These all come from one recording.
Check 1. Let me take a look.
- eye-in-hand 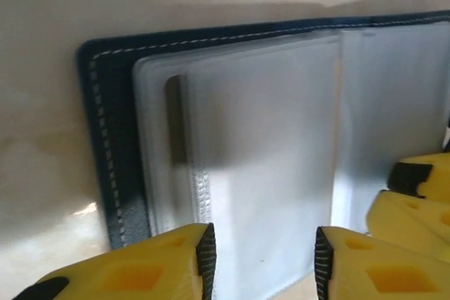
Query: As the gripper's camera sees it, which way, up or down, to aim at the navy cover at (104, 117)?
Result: up
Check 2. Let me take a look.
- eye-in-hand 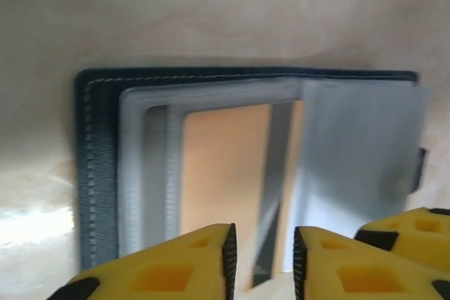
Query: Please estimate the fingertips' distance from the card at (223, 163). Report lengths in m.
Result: 0.044
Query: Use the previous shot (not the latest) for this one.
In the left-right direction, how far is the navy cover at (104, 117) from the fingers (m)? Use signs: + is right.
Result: -0.042
